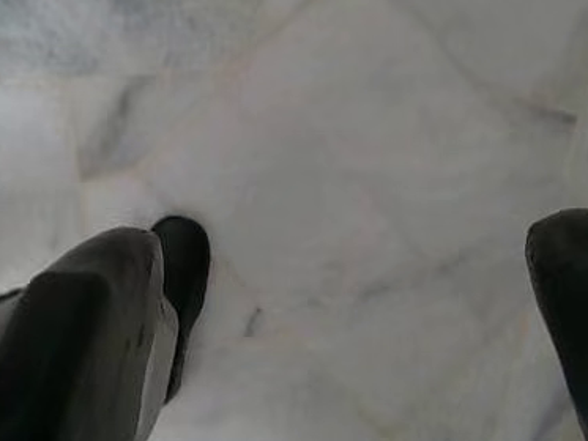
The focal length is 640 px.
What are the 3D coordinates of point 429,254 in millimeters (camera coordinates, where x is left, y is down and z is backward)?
(-138, 34, -663)

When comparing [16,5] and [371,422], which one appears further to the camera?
[371,422]

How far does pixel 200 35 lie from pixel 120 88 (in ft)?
0.317

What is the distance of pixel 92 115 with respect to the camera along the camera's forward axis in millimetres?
630

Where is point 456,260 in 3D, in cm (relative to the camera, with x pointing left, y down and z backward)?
(-16.5, 4.1, -66.5)

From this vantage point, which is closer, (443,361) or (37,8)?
(37,8)

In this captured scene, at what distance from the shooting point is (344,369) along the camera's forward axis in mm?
669

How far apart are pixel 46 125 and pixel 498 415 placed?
0.551 metres

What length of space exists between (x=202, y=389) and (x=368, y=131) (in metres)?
0.316

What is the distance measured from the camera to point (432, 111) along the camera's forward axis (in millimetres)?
650

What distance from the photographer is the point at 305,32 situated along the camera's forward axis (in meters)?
0.632

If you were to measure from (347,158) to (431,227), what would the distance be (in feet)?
0.364

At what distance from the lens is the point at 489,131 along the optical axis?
657 mm

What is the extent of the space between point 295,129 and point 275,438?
1.053 feet

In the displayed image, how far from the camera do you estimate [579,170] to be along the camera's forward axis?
66.7 cm

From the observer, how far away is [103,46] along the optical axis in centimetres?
62.2

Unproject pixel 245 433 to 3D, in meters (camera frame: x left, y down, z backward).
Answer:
(0.051, 0.223, -0.672)

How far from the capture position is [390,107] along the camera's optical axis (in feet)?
2.121

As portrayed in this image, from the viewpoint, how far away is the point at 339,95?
0.641 m

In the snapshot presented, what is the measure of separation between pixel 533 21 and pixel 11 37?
522mm
